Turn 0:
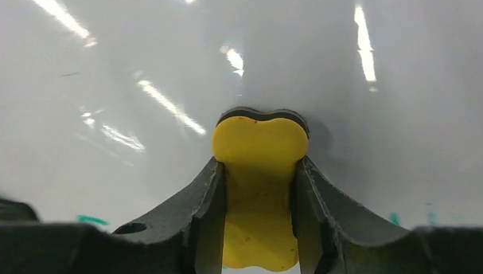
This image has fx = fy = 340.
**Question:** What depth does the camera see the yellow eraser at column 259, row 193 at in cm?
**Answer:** Approximately 13.6cm.

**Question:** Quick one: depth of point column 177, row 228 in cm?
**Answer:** Approximately 7.6cm.

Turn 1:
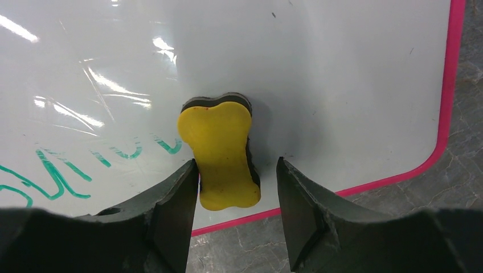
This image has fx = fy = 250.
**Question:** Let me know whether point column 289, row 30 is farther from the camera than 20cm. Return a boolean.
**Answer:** False

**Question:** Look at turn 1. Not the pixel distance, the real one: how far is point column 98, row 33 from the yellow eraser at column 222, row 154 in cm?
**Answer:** Approximately 8.3cm.

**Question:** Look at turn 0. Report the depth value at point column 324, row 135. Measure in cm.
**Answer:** Approximately 15.5cm.

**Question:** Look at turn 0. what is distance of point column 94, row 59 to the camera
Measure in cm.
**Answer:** Approximately 15.6cm.

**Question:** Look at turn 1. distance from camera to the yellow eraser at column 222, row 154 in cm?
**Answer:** Approximately 13.0cm.

